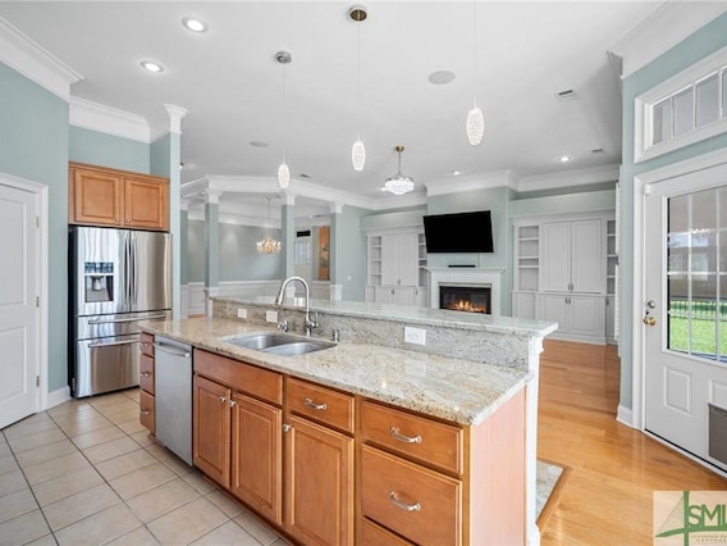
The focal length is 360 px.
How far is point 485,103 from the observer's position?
3889 millimetres

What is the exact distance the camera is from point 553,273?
6586mm

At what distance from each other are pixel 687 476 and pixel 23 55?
590cm

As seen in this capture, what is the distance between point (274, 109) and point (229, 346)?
320cm

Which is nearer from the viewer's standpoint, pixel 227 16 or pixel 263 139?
pixel 227 16

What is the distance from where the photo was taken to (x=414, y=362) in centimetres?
173

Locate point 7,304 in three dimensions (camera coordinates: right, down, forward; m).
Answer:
(-2.94, 0.26, 3.05)

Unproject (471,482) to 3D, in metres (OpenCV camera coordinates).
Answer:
(0.35, 0.66, 1.12)

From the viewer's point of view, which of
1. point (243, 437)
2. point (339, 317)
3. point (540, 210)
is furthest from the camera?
point (540, 210)

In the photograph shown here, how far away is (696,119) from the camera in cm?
247

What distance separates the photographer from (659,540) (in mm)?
1710

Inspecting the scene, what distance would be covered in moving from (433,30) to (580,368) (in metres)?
4.41

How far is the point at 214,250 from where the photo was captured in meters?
7.13

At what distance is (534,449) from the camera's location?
5.24 ft

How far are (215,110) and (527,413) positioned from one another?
14.6 ft

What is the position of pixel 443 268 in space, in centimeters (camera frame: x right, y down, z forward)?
(169, -9, 740)

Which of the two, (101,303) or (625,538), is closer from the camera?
(625,538)

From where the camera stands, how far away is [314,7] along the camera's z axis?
2.52m

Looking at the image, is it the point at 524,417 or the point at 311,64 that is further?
the point at 311,64

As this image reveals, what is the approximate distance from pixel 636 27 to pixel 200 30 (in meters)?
3.36

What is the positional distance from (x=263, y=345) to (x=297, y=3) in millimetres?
2387

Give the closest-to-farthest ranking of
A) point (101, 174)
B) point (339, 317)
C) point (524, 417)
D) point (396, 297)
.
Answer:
point (524, 417) → point (339, 317) → point (101, 174) → point (396, 297)

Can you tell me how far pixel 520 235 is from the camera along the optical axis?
7.05 meters
